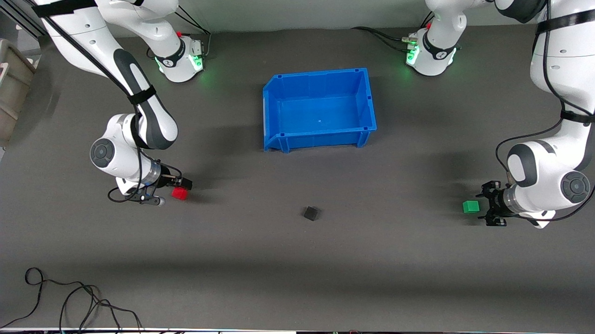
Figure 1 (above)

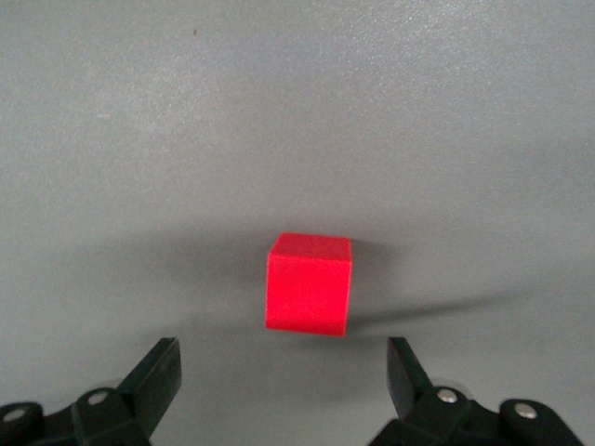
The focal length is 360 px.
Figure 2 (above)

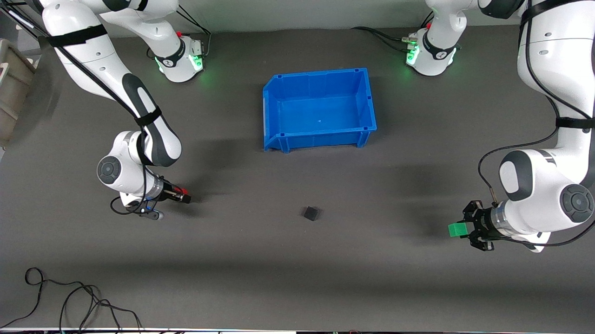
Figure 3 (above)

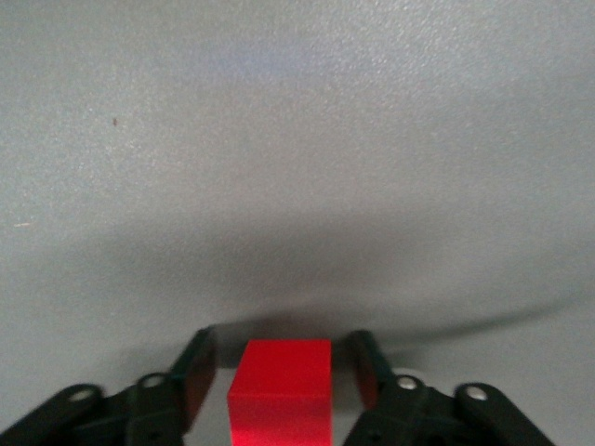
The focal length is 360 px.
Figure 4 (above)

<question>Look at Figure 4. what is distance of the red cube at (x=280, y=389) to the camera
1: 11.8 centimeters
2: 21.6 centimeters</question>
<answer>1</answer>
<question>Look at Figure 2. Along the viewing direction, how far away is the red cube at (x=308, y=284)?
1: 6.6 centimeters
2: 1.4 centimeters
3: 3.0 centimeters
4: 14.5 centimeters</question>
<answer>4</answer>
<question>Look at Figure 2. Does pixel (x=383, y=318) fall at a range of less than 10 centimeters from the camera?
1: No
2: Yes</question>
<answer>1</answer>
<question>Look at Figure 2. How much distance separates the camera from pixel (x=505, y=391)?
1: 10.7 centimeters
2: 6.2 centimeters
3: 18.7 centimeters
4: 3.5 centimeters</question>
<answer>3</answer>
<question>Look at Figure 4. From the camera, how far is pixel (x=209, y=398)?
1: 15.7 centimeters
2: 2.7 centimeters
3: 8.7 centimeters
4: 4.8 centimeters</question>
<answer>1</answer>
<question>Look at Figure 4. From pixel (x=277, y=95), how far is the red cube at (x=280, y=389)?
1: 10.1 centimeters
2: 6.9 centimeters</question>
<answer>1</answer>
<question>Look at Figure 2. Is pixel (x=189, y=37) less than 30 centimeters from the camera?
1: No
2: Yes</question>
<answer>2</answer>
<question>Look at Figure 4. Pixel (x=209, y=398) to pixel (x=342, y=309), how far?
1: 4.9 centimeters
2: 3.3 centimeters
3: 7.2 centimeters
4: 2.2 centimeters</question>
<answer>3</answer>
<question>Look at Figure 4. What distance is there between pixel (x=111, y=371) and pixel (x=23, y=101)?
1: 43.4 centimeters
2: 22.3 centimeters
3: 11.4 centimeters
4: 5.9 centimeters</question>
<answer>3</answer>
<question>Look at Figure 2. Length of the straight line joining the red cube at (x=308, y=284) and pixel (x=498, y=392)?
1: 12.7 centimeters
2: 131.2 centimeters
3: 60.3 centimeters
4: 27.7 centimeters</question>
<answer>1</answer>
